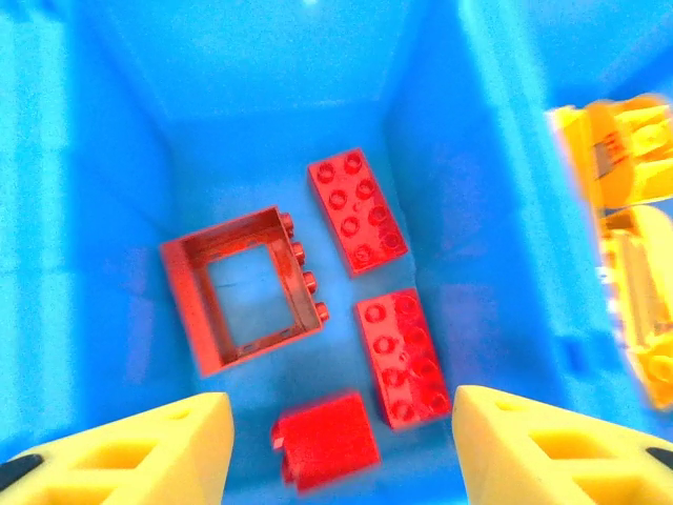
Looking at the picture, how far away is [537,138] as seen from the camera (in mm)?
129

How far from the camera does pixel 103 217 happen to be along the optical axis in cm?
13.7

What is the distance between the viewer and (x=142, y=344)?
0.150 metres

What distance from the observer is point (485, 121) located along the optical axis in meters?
0.135

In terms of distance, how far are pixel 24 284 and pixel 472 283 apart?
144 mm

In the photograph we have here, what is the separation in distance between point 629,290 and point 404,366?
122 millimetres

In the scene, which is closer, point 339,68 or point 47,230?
point 47,230

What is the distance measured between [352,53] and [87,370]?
0.174 m

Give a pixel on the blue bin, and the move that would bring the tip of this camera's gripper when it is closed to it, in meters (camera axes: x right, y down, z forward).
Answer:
[115, 210], offset (-0.081, -0.050, 0.052)

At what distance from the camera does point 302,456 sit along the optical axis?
0.174 meters

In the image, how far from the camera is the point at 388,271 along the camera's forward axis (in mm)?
224

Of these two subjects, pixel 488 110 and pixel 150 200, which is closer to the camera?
pixel 488 110

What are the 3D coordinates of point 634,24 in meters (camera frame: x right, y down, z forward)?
(0.155, -0.120, 0.213)

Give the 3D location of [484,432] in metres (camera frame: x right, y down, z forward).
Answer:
(0.027, 0.033, 0.076)

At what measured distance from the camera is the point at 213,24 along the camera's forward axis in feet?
0.555

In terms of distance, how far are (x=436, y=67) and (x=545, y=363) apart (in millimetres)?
116

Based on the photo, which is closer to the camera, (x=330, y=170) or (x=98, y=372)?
(x=98, y=372)

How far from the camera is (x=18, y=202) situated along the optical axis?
10.9 cm
